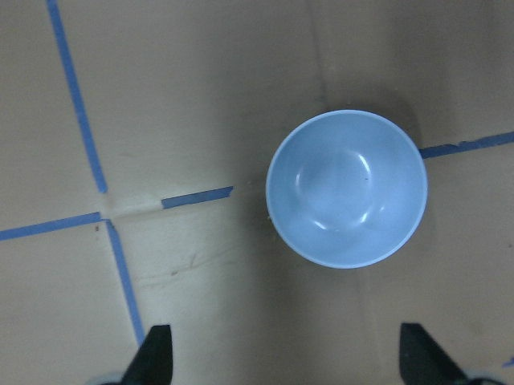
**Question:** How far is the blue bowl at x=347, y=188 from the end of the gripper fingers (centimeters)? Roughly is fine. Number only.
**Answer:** 22

